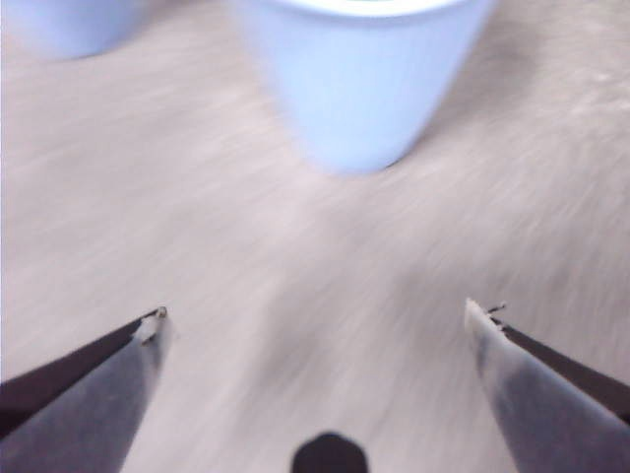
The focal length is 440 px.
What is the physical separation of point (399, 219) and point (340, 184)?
0.031 m

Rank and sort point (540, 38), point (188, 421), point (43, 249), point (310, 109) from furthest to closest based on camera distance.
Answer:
point (540, 38) > point (43, 249) > point (188, 421) > point (310, 109)

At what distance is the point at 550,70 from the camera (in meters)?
0.215

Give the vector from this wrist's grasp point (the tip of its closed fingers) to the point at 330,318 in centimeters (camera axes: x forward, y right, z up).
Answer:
(4.9, 0.3, -0.9)

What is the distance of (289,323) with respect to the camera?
18.3cm

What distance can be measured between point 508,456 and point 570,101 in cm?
15.9

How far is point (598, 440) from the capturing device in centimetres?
8.3

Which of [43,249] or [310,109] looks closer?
[310,109]

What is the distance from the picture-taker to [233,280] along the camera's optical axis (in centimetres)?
18.9

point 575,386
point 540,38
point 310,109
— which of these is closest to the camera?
point 575,386

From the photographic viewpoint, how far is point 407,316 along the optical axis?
0.183 m

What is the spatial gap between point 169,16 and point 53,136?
8.4 cm

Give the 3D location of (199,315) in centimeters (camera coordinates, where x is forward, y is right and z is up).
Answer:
(18.5, -5.1, -3.4)

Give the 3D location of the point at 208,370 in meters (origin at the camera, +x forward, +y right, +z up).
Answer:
(0.179, -0.046, -0.054)

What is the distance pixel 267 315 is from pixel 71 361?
0.313ft

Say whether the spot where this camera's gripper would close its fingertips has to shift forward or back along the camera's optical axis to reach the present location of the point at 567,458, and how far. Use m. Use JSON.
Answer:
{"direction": "back", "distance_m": 0.043}

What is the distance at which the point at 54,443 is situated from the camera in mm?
81

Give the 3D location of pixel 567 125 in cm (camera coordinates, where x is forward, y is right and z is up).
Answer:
(20.6, 11.3, 5.0)

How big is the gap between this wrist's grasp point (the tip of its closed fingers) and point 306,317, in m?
0.051

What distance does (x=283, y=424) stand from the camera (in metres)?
0.173

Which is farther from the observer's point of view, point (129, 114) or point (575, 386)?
point (129, 114)

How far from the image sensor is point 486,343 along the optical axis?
12.1 centimetres

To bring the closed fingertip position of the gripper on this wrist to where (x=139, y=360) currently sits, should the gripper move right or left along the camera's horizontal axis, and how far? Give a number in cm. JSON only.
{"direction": "left", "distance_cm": 4.5}

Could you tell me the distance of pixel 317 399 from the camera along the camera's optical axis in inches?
6.88

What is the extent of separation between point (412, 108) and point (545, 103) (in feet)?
0.340

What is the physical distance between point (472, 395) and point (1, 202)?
220 millimetres
